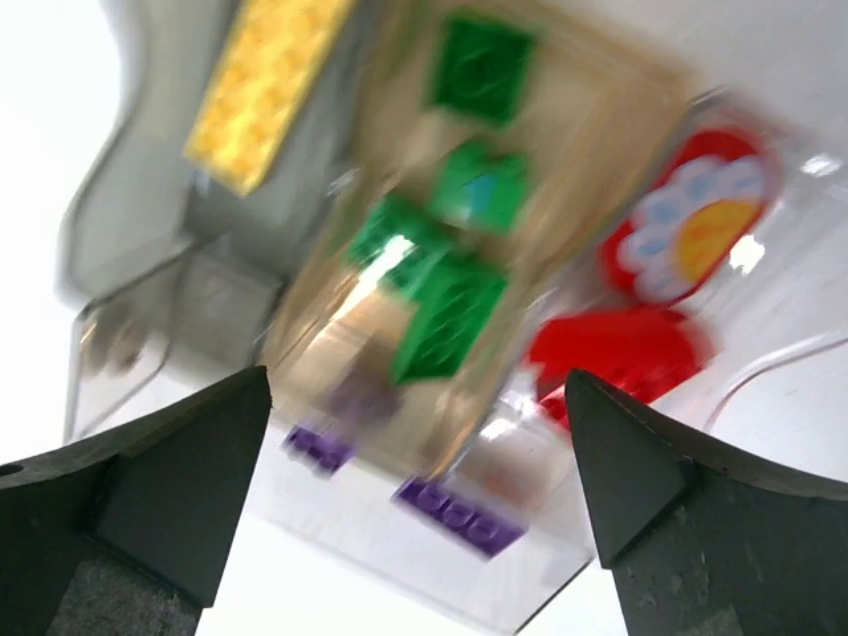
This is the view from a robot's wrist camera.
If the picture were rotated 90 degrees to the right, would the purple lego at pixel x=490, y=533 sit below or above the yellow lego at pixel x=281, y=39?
below
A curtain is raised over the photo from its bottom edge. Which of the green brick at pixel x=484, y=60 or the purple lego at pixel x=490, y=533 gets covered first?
the purple lego
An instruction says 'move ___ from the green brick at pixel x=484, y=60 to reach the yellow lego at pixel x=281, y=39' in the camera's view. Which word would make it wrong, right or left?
right
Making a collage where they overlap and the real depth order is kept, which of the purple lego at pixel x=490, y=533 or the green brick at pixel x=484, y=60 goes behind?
the purple lego
